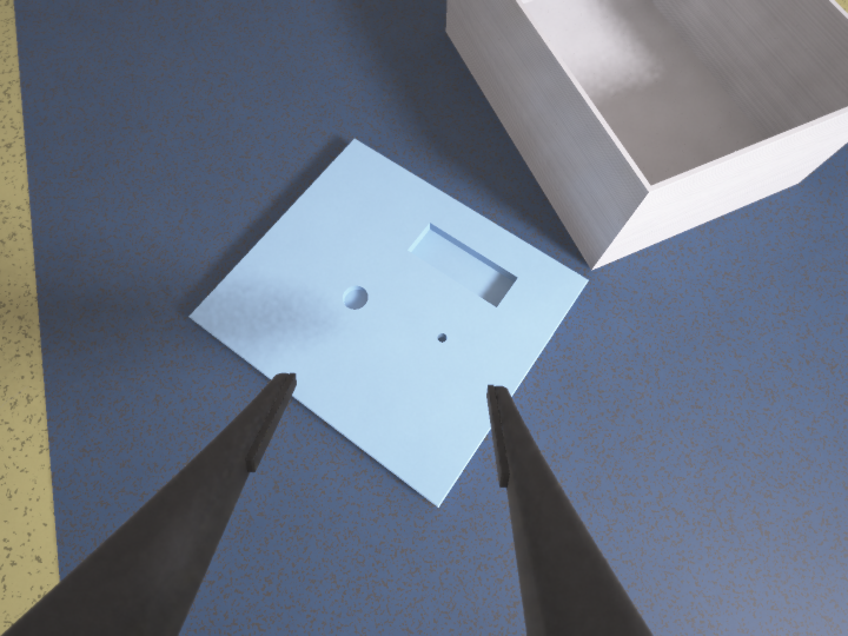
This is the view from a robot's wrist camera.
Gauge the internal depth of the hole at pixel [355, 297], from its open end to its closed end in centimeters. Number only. 0.4
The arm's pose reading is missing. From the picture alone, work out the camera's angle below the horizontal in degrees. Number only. 70
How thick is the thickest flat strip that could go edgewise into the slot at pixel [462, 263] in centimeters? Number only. 1.8
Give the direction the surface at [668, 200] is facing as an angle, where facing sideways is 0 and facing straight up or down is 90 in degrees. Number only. 0
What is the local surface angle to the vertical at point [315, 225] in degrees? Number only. 90
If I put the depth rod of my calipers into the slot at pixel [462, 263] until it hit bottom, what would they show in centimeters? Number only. 0.6
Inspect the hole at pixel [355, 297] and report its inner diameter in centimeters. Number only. 1.1
